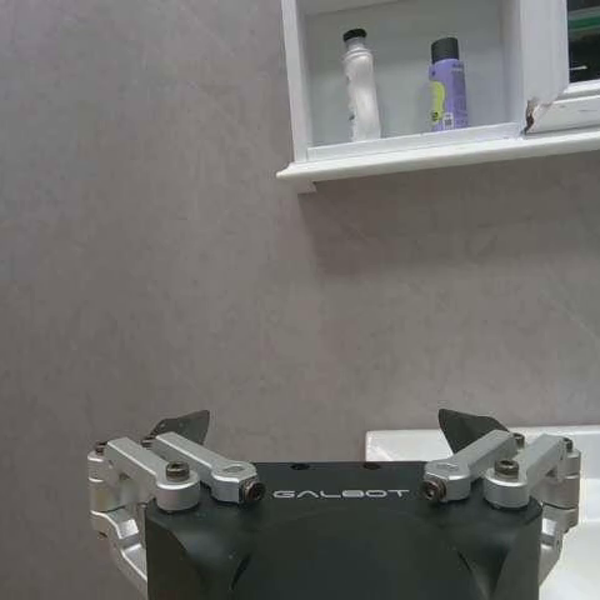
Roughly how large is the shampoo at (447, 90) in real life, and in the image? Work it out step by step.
Real span ≈ 11.6 cm
Edges: (444, 38), (450, 129)
Span in the image = √((450 - 444)² + (129 - 38)²) = 91 px
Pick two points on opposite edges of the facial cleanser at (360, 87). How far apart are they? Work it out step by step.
Real span ≈ 14.7 cm
Edges: (354, 29), (367, 139)
Span in the image = √((367 - 354)² + (139 - 29)²) = 111 px
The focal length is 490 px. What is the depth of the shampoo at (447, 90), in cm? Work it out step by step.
Depth = focal length × real span / span in the image = 490 × 11.6 / 91 = 62.5 cm
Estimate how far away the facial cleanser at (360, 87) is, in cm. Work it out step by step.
Depth = focal length × real span / span in the image = 490 × 14.7 / 111 = 64.9 cm
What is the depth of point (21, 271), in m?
0.83
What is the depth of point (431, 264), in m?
0.70
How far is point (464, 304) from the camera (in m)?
0.70
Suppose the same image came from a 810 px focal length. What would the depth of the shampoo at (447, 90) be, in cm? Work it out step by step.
Depth = focal length × real span / span in the image = 810 × 11.6 / 91 = 103.3 cm
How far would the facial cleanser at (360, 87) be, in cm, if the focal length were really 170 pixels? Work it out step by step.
Depth = focal length × real span / span in the image = 170 × 14.7 / 111 = 22.5 cm
